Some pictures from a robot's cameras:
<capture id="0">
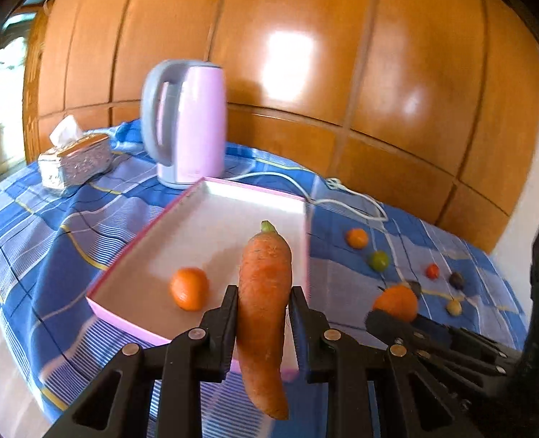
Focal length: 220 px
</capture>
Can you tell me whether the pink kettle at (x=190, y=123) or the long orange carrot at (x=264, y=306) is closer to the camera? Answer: the long orange carrot
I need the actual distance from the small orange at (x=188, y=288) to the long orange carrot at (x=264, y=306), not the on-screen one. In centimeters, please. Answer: 9.8 cm
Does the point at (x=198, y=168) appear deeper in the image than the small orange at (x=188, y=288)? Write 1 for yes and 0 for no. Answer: 1
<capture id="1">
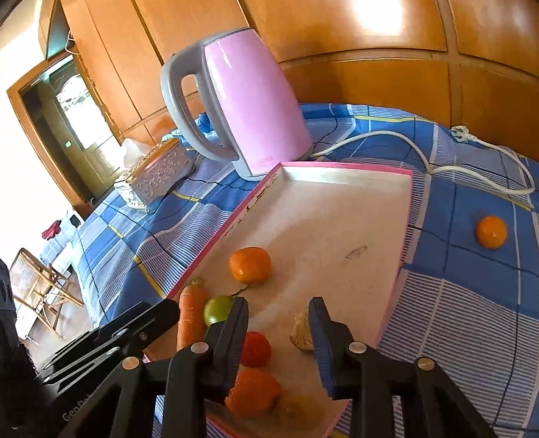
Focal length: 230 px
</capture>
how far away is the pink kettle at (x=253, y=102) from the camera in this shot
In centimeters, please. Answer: 29.4 cm
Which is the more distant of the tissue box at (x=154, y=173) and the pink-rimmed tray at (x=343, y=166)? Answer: the tissue box
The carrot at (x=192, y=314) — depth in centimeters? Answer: 19.0 cm
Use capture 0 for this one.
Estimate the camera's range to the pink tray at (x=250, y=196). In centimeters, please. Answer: 38.5 cm
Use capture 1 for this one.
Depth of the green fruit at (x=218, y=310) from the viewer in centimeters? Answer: 17.7 cm
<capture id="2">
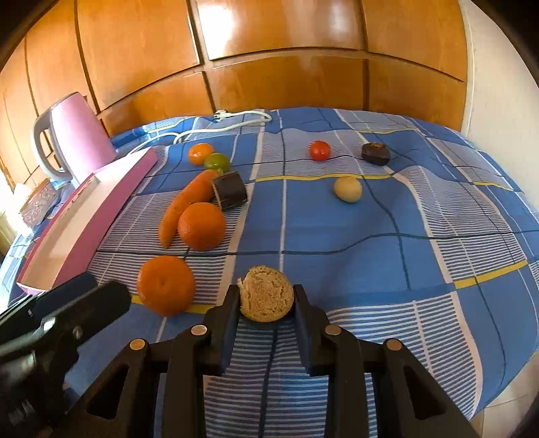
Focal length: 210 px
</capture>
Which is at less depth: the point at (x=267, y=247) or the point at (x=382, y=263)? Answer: the point at (x=382, y=263)
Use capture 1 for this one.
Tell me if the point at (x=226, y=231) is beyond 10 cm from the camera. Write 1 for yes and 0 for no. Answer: 1
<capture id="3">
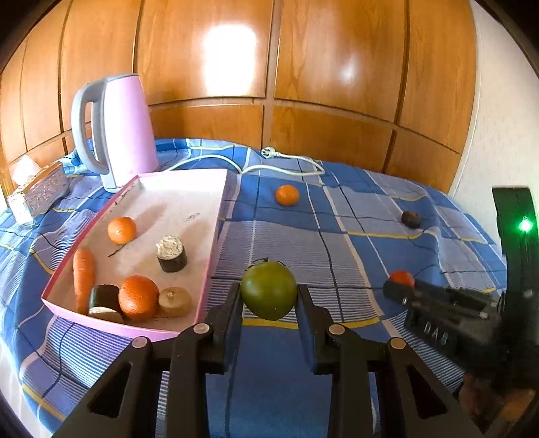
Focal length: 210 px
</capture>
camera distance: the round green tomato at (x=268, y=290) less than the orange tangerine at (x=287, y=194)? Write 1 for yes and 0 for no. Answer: 1
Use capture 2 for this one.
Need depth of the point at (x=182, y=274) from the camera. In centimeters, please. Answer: 12.5 cm
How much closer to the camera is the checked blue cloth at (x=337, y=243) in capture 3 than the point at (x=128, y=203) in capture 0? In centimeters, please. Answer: 4.7 cm
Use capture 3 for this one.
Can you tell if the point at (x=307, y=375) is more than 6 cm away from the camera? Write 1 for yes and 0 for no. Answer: 1
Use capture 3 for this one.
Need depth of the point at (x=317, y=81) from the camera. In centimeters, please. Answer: 41.6 cm
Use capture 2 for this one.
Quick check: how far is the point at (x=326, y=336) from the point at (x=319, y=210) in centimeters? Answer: 12.9 cm
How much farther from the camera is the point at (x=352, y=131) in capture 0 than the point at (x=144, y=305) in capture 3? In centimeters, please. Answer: 36.9 cm
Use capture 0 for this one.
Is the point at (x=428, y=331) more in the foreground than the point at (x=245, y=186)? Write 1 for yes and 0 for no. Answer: 1
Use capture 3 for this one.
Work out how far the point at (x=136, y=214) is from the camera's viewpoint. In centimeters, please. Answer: 27.8 cm
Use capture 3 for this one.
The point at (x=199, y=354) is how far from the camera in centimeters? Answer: 6.6 cm
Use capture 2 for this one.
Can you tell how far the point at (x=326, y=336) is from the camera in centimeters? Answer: 7.2 cm
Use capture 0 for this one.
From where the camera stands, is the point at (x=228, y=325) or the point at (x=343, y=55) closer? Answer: the point at (x=228, y=325)
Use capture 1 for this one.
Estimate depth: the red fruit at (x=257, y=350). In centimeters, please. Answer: 15.0 cm
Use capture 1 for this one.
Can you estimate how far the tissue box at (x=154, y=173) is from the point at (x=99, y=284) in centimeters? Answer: 25.4 cm
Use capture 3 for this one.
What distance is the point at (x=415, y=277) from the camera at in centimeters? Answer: 22.4 cm
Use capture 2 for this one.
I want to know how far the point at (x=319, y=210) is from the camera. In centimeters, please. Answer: 18.2 cm
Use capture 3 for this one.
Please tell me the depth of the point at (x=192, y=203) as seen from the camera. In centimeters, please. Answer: 30.8 cm
